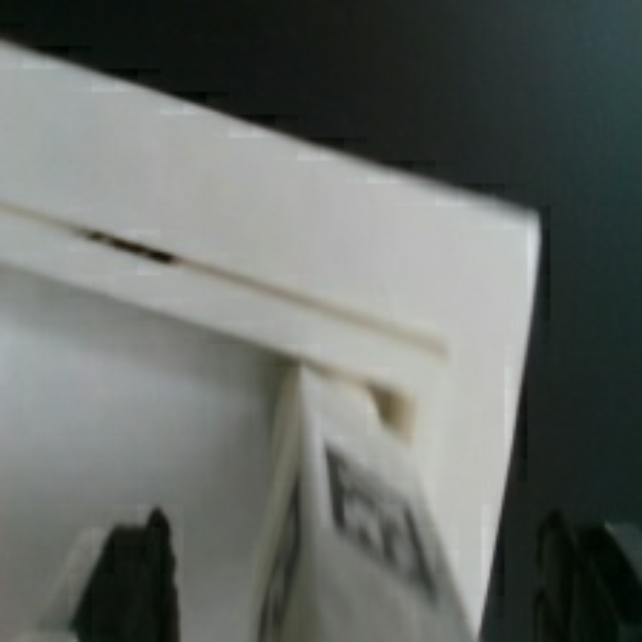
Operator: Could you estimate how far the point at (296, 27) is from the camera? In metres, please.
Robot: 0.131 metres from the camera.
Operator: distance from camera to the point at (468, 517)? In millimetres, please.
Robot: Looks like 120 millimetres.
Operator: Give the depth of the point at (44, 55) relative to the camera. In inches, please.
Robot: Depth: 5.0 inches.
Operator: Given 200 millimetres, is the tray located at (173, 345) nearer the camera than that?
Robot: Yes
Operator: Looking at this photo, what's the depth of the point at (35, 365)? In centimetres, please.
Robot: I'd say 13.4 centimetres.
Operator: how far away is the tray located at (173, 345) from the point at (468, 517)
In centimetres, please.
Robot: Approximately 8.8 centimetres.
